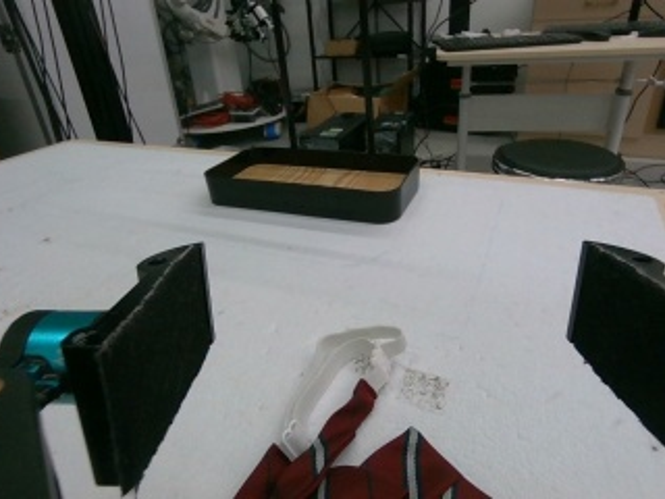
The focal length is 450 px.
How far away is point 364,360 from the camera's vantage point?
0.242 meters

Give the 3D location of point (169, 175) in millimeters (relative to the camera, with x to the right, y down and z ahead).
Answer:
(-194, -88, 543)

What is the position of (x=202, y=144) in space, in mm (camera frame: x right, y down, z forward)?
(-820, -665, 2877)

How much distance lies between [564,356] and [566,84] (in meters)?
2.348

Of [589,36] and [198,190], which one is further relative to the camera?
[589,36]

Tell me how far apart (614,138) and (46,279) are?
1.935 m

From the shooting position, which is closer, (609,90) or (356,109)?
(609,90)

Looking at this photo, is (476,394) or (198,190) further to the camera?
(198,190)

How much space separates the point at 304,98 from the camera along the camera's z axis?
3.180m

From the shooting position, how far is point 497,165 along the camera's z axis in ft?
3.779

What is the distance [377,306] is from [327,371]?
2.63 inches

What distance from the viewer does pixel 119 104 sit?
4.753ft

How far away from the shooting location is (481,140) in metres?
2.661

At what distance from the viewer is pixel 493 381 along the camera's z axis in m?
0.226

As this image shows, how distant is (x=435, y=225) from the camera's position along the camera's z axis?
0.377 metres

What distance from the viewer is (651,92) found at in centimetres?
210.2

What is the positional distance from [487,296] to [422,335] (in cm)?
5.7
